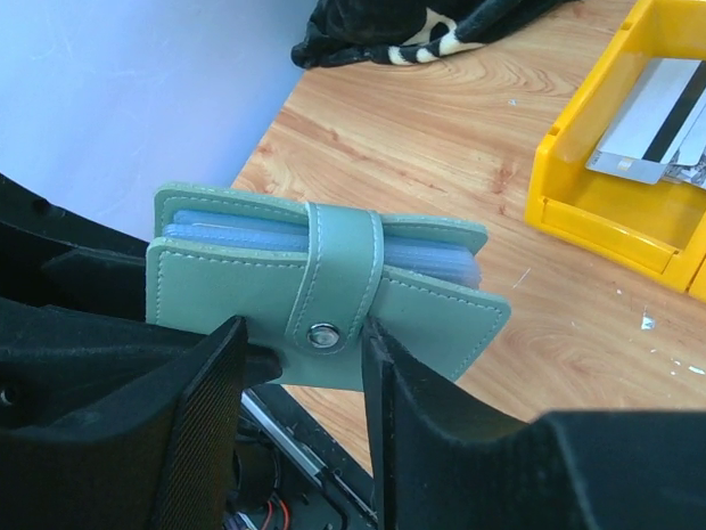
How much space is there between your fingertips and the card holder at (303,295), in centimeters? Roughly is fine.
That's about 2 cm.
